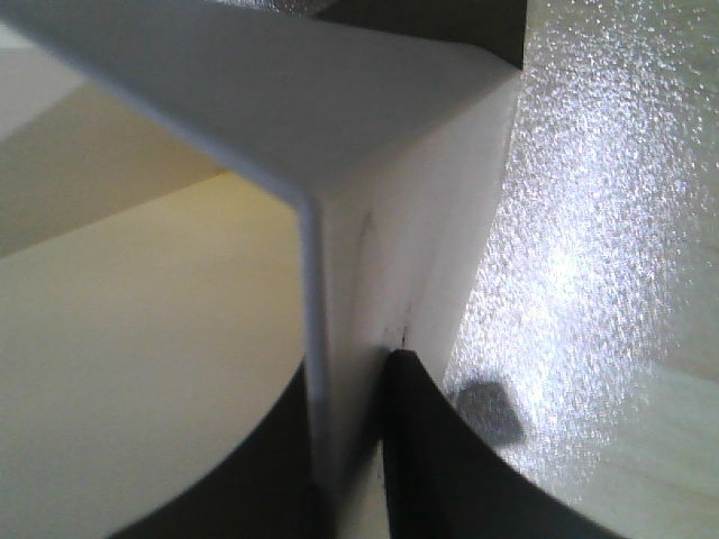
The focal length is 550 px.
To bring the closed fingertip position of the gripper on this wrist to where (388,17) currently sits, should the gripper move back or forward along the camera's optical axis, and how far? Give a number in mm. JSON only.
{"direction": "forward", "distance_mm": 65}

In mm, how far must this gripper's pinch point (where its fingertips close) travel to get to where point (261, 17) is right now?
89

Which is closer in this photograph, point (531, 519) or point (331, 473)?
point (531, 519)

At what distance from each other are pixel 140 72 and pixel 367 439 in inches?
2.81

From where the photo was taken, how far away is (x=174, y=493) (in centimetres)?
34.5

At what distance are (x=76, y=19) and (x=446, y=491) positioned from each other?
0.080 metres

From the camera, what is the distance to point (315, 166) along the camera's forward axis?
0.204ft

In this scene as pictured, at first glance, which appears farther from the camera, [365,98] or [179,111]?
[365,98]

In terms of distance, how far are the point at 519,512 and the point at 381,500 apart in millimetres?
81

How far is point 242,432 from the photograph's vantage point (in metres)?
0.428

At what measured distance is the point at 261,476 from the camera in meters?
0.072

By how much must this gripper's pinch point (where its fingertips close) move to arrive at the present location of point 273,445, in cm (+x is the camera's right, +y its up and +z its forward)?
(-1.3, 0.2, -4.1)

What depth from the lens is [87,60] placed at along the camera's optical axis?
0.069 meters

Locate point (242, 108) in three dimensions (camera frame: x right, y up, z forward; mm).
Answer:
(-15, 18, 71)

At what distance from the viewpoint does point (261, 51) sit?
0.098m

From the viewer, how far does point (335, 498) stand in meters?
0.099

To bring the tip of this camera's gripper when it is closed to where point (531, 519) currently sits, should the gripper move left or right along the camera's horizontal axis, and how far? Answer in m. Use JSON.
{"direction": "right", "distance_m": 0.019}

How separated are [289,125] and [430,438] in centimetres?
4.9

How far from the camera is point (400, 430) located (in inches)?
3.65

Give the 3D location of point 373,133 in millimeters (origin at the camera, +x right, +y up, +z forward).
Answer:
(2, 16, 75)

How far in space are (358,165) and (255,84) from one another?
0.99 inches

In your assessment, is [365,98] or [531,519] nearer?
[531,519]

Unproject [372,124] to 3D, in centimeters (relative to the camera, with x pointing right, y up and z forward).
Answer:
(0.1, 1.8, 7.8)

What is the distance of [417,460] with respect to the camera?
79 mm
